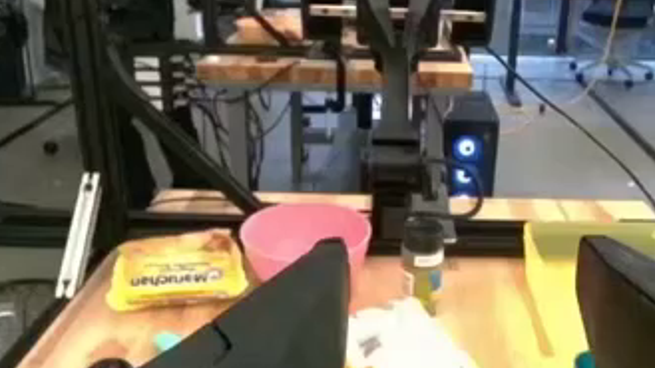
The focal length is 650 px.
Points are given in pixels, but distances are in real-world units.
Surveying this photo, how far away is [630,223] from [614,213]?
14.4 cm

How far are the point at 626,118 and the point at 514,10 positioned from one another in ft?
3.480

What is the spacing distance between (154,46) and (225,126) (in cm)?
30.7

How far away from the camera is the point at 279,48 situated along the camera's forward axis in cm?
193.6

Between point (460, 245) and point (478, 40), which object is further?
point (460, 245)

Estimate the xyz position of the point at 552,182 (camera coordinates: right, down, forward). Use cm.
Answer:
(110.9, -0.9, 310.2)

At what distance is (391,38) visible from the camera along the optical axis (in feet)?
1.863

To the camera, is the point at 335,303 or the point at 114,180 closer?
the point at 335,303

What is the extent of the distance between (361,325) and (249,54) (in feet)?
4.573

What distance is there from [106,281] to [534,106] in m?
3.786

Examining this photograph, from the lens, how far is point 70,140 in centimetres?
369.7

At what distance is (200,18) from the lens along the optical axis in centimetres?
207.1

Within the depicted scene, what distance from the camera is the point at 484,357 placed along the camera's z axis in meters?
0.654

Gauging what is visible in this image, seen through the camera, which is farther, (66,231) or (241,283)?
(66,231)

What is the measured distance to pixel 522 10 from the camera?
4.551 m

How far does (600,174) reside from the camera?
320.4 centimetres

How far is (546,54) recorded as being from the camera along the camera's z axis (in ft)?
15.112

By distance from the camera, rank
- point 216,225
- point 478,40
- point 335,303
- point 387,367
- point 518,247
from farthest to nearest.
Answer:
point 216,225 → point 518,247 → point 478,40 → point 387,367 → point 335,303

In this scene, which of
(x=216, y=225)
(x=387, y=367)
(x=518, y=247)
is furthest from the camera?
(x=216, y=225)

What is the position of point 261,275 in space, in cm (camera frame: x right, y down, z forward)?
(-6.9, 10.0, 73.6)

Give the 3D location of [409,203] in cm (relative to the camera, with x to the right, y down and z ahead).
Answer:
(10.5, 2.5, 82.2)

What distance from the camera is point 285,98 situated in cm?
300.4

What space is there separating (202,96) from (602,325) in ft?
6.492
